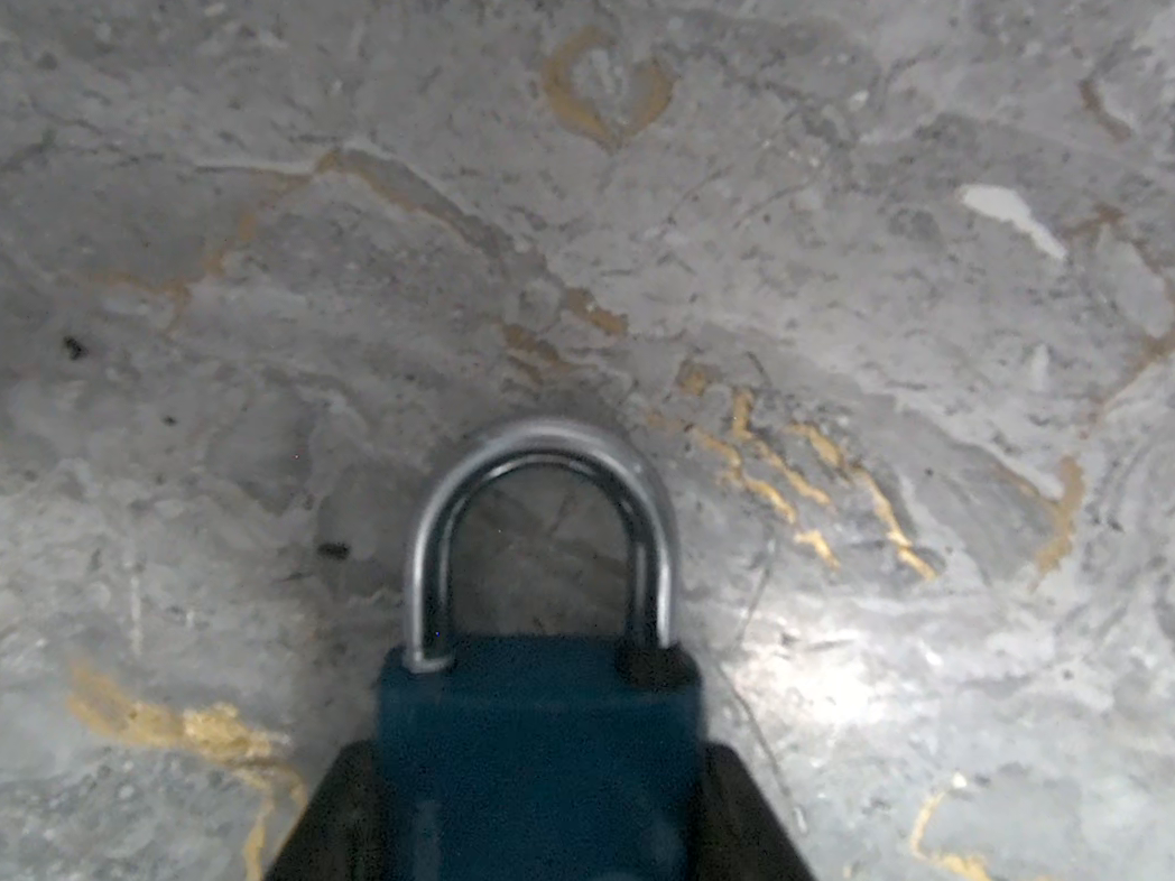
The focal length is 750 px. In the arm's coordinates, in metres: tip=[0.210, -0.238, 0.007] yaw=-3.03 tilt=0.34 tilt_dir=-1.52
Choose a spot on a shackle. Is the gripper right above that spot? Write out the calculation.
Shackle: pixel (534, 443)
Spot straight below the gripper: (535, 800)
Error right in the image: about 0.000 m
Error up in the image: about 0.043 m
Image right, in the arm's axes = (cos(yaw), sin(yaw)) = (cos(-3.03), sin(-3.03)) = (-0.994, -0.111)
Image up, in the arm's axes = (-sin(yaw), cos(yaw)) = (0.111, -0.994)
Move = error right * image right + error up * image up = 0.000 * (-0.994, -0.111) + 0.043 * (0.111, -0.994) = (0.005, -0.043) m
Target = tip + move = (0.210, -0.238) + (0.005, -0.043) = (0.215, -0.281) m
Length of the move = sqrt(0.005^2 + (-0.043)^2) = 0.043 m
Lined up (within 0.02 m)? 0.043 >= 0.02, so no
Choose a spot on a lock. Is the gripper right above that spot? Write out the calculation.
Lock: pixel (534, 736)
Spot straight below the gripper: (535, 800)
Error right in the image: about 0.000 m
Error up in the image: about 0.014 m
Image right, in the arm's axes = (cos(yaw), sin(yaw)) = (cos(-3.03), sin(-3.03)) = (-0.994, -0.111)
Image up, in the arm's axes = (-sin(yaw), cos(yaw)) = (0.111, -0.994)
Move = error right * image right + error up * image up = 0.000 * (-0.994, -0.111) + 0.014 * (0.111, -0.994) = (0.002, -0.014) m
Target = tip + move = (0.210, -0.238) + (0.002, -0.014) = (0.212, -0.252) m
Length of the move = sqrt(0.002^2 + (-0.014)^2) = 0.014 m
Lined up (within 0.02 m)? 0.014 < 0.02, so yes
